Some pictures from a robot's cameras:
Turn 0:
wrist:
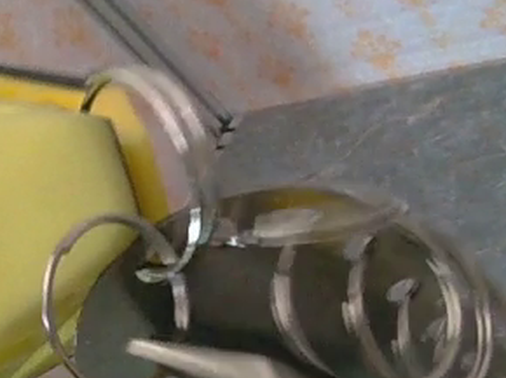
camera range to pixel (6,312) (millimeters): 72
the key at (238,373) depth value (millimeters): 69
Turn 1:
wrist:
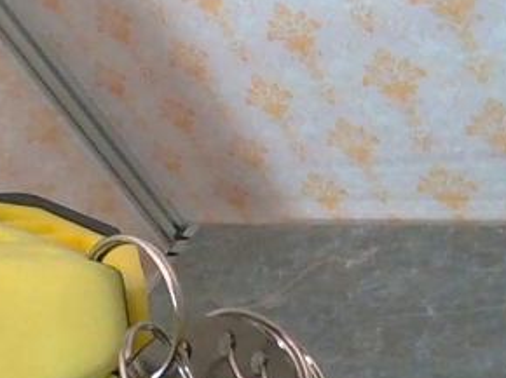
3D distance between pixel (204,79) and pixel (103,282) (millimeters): 631
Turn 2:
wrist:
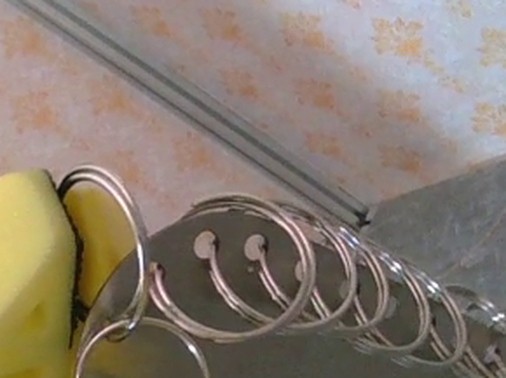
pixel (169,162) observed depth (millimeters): 837
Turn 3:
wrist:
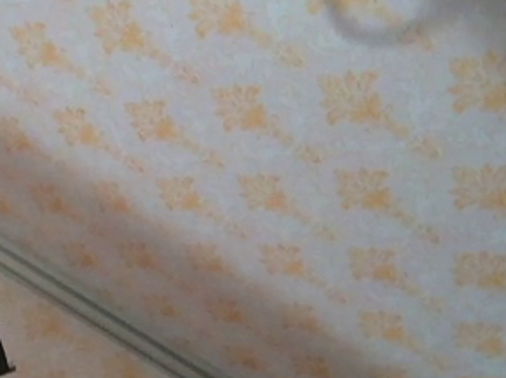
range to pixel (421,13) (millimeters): 464
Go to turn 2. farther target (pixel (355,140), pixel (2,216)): pixel (355,140)
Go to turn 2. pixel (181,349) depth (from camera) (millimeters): 101
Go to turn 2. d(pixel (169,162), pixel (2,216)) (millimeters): 750
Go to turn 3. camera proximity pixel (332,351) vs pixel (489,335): pixel (489,335)
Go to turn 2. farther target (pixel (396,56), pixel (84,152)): pixel (84,152)
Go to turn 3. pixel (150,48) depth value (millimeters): 560
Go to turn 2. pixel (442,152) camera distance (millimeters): 741
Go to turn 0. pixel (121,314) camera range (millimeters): 74
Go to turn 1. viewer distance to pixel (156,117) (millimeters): 816
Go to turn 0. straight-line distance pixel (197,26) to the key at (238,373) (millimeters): 767
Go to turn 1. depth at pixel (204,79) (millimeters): 718
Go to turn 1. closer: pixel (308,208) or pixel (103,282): pixel (103,282)
